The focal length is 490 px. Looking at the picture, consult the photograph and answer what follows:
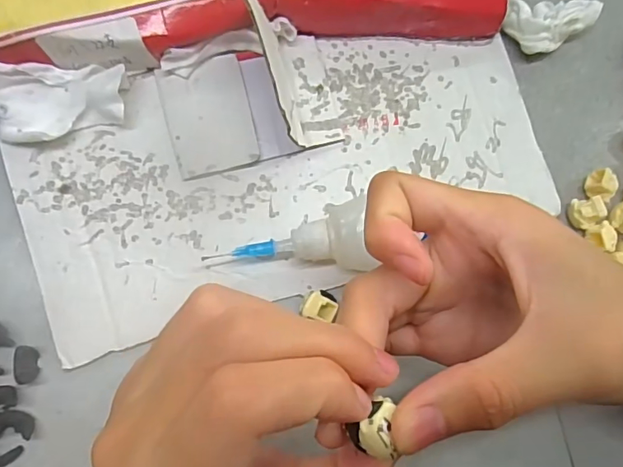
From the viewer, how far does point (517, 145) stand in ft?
0.796

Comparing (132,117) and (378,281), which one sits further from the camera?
(132,117)

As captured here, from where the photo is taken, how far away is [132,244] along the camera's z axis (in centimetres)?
22.4

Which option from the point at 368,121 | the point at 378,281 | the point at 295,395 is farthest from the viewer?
the point at 368,121

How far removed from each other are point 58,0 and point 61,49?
0.040 m

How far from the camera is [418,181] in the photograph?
0.532ft

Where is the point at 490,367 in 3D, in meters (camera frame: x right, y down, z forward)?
(0.049, 0.037, 0.130)

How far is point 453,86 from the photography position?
0.805 feet

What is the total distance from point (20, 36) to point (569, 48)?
25.5cm

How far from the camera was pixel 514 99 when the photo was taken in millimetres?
247

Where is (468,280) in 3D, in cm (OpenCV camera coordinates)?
(5.5, 1.6, 16.7)

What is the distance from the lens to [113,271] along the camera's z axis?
221mm

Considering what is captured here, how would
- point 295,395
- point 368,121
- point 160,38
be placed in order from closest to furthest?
point 295,395 < point 160,38 < point 368,121

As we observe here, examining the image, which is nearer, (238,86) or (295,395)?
(295,395)

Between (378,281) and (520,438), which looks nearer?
(378,281)

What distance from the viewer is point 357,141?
0.779 ft

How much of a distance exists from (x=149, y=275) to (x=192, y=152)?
0.058m

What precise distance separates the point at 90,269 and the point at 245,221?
70mm

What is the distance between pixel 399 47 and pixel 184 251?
143 mm

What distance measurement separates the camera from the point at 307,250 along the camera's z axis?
21.0 cm

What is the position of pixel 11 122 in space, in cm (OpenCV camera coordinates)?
(-12.6, -4.6, 21.9)

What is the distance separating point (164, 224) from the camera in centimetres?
22.6

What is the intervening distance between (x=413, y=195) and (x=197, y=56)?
0.125 metres
